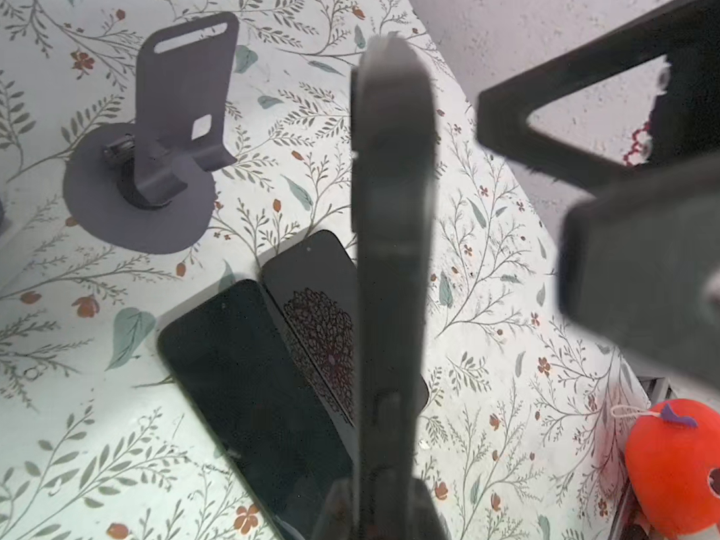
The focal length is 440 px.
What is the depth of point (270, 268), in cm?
29.7
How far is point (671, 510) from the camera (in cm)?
39.6
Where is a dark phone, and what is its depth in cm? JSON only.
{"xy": [224, 353], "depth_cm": 26.1}
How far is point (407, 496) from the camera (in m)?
0.064
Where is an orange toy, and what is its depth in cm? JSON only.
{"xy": [690, 471], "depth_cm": 39.3}
